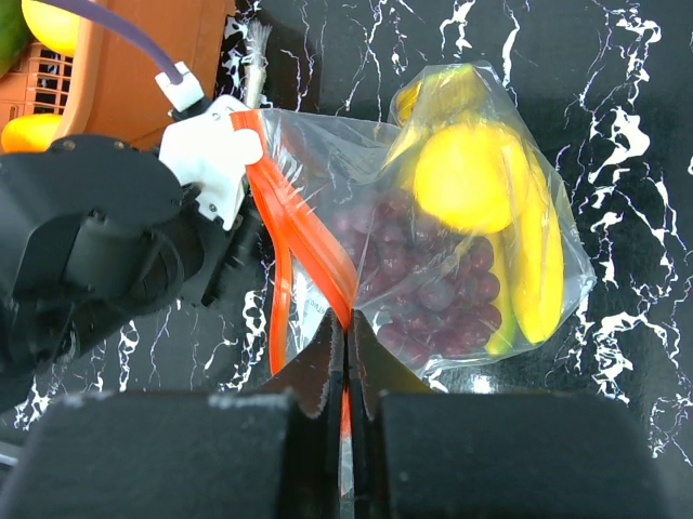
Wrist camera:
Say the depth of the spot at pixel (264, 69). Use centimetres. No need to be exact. ~41 centimetres.
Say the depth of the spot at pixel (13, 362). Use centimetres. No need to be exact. ~18 centimetres.
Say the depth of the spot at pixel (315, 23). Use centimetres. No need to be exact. ~39 centimetres.
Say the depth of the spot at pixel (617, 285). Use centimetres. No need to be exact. ~32 centimetres.
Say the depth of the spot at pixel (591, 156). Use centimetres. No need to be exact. ~32 centimetres.
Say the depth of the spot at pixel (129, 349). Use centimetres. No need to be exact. ~46 centimetres.
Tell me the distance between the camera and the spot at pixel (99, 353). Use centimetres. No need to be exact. ~48 centimetres.
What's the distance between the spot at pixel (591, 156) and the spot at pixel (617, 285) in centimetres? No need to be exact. ~10 centimetres.
